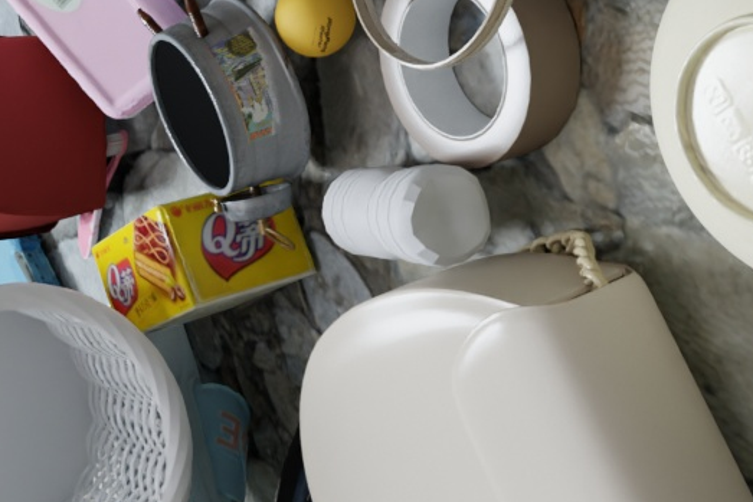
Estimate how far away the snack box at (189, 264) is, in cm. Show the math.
Edge pixels: (103, 288), (300, 221)
Physical size ≈ 12.0 cm
Apparent size = √((300 − 103)² + (288 − 221)²) = 208 px
Focal length ≈ 1320 px
Depth = focal length × physical size / apparent size = 1320 × 12.0 / 208 = 76.2 cm
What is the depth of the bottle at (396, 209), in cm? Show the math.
Edge pixels: (320, 214), (490, 214)
Physical size ≈ 7.9 cm
Apparent size = 490 − 320 = 170 px
Depth = focal length × physical size / apparent size = 1320 × 7.9 / 170 = 61.3 cm
